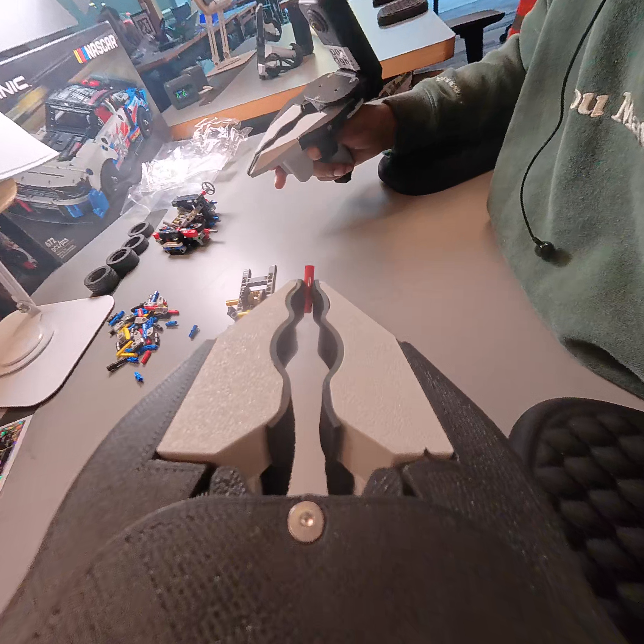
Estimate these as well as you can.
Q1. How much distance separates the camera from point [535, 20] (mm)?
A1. 326mm

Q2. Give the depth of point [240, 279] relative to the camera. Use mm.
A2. 385mm

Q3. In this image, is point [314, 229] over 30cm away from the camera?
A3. Yes

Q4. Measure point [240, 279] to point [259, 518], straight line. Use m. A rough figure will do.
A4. 0.36m

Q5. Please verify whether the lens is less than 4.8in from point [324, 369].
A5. No

